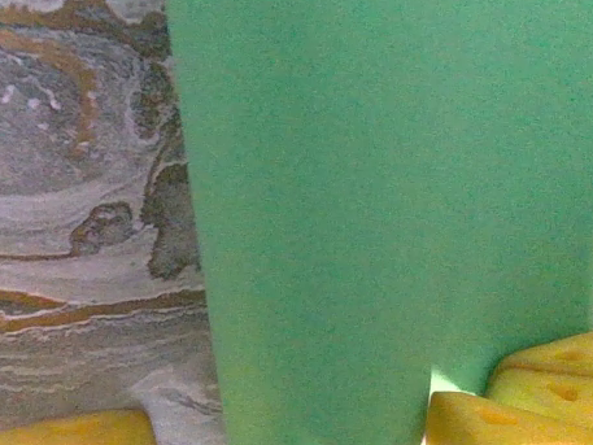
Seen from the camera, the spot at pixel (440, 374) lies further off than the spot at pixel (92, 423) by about 3.0 cm.
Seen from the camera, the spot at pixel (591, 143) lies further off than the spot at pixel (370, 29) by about 2.4 cm.
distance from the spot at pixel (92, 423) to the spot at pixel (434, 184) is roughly 6.8 cm
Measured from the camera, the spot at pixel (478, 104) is 8.7 cm away.
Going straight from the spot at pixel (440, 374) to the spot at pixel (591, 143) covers 5.4 cm.
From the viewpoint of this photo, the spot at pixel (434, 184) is 8.9 cm away.
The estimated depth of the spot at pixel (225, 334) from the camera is 8.6 cm.
